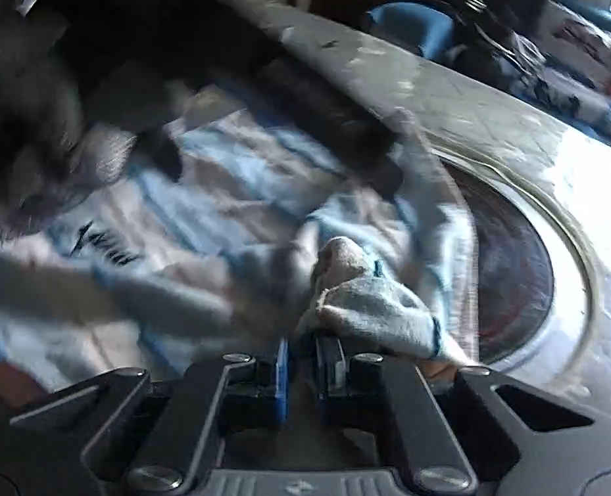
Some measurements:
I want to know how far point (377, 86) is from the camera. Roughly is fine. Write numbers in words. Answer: Fifty-two centimetres
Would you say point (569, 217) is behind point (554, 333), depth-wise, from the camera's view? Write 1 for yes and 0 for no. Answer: 1
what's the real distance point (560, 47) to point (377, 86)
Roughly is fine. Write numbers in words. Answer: One hundred forty-four centimetres
